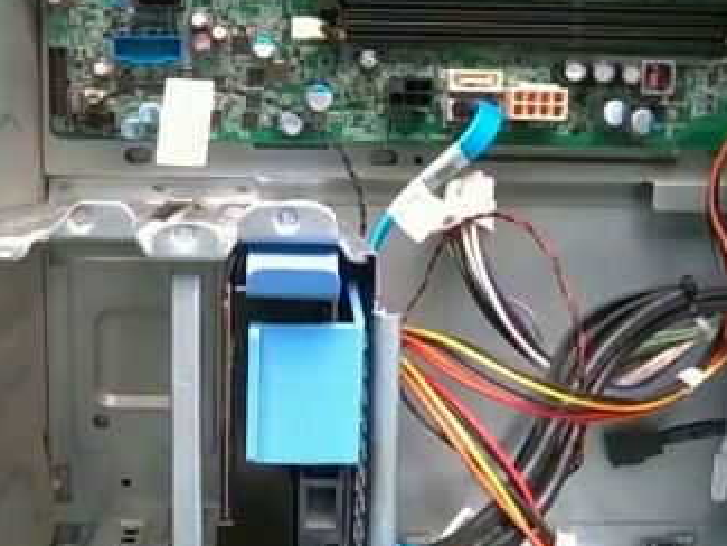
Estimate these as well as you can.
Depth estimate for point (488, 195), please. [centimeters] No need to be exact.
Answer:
It's roughly 30 cm from the lens.
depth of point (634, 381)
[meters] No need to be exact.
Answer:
Depth: 0.29 m.
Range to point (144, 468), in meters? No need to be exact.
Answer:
About 0.31 m.
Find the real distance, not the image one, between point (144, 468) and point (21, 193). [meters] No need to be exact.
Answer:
About 0.11 m apart.
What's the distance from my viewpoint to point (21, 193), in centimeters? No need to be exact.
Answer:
It's 26 cm away.
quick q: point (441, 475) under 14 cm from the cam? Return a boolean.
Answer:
False
